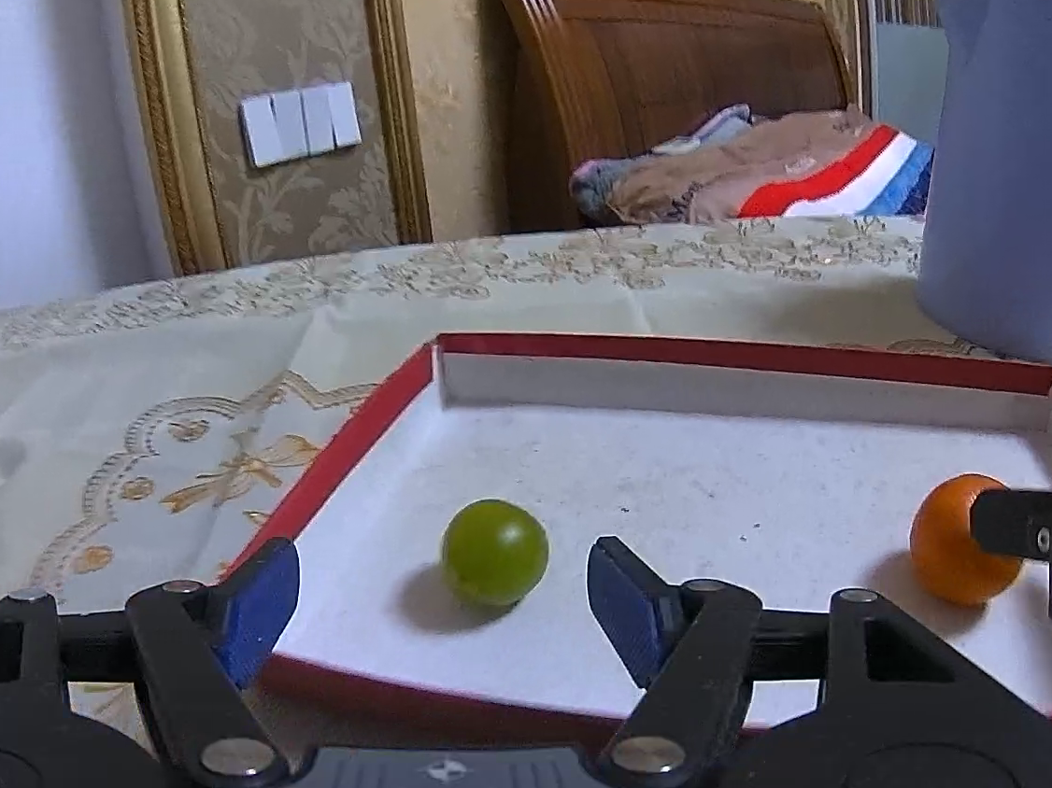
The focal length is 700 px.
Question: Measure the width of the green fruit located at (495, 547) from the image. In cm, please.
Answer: 3.3 centimetres

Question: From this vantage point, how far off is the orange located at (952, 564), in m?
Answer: Estimated at 0.170 metres.

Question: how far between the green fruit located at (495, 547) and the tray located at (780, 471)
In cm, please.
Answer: The distance is about 13.3 centimetres.

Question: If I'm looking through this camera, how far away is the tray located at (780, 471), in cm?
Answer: Roughly 25.9 centimetres from the viewpoint.

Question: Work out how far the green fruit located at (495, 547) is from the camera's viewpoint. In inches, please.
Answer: I'd say 8.1 inches.

